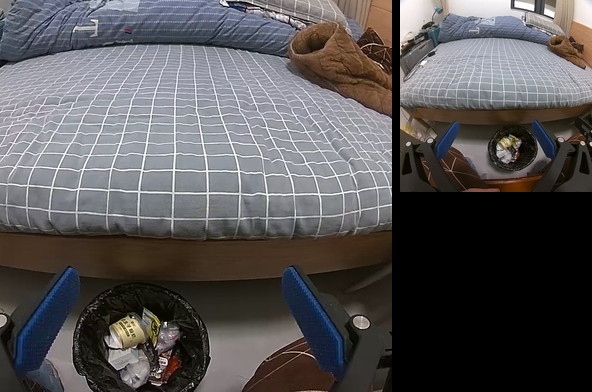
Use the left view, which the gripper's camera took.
Input: How far into the scene is pixel (x=285, y=342), counting from the camera?
a) 1000 mm
b) 436 mm
c) 288 mm
d) 661 mm
Output: d
Input: the depth at pixel (x=61, y=38)?
a) 886 mm
b) 1888 mm
Output: a
Input: What distance is pixel (x=219, y=109) from the camera at?
a) 1156 mm
b) 539 mm
c) 251 mm
Output: b
Input: Tell me the distance from the viewpoint to pixel (x=185, y=109).
a) 530 mm
b) 977 mm
Output: a
Input: So how far away from us is pixel (x=96, y=43) in this picture?
a) 1604 mm
b) 2708 mm
c) 951 mm
d) 563 mm
Output: c
Input: Kindly provide the distance between pixel (x=96, y=43) and pixel (x=27, y=61).
a) 169 mm
b) 82 mm
c) 730 mm
d) 352 mm
Output: d
Input: Measured from the camera, is pixel (x=27, y=61) farther than pixel (x=315, y=259)?
a) Yes
b) No
Output: a
Input: How far is pixel (x=61, y=38) from pixel (x=219, y=109)?
a) 3169 mm
b) 1406 mm
c) 936 mm
d) 2111 mm
Output: c
